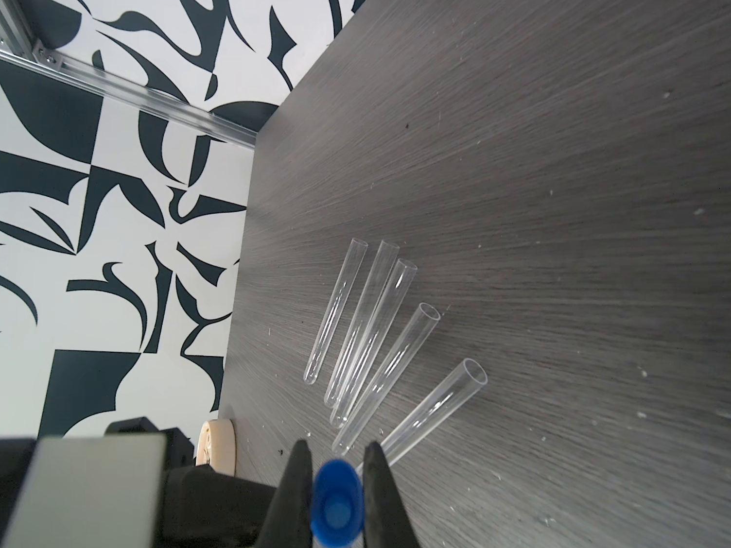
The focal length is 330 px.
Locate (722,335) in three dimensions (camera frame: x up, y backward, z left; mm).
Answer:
(-19, -114, -118)

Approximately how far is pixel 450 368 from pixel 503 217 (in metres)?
0.088

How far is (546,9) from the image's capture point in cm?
18.3

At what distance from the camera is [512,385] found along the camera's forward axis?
0.169 meters

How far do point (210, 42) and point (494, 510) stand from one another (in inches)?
24.49

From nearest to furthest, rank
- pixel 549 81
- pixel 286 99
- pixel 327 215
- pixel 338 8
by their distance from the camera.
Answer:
pixel 549 81, pixel 327 215, pixel 338 8, pixel 286 99

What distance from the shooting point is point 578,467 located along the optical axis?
142 mm

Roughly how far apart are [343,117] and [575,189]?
0.279m

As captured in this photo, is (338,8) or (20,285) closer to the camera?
(338,8)

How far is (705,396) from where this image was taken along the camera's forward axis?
115 mm

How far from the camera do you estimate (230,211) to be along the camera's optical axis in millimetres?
705

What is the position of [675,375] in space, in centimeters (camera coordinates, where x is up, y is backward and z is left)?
(-3.4, -12.2, -11.0)

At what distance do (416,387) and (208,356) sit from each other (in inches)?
23.59

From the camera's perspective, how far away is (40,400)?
1.726 ft

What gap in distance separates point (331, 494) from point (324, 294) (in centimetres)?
26.6

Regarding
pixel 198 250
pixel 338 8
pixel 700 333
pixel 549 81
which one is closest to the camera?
pixel 700 333

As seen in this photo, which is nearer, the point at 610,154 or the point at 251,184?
the point at 610,154

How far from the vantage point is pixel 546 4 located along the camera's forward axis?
0.184 m

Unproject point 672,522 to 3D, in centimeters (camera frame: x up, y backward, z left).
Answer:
(-7.9, -11.7, -10.5)

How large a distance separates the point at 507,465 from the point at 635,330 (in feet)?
0.272

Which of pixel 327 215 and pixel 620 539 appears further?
pixel 327 215

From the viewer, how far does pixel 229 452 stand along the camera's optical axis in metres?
0.516

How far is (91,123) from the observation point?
1.858ft
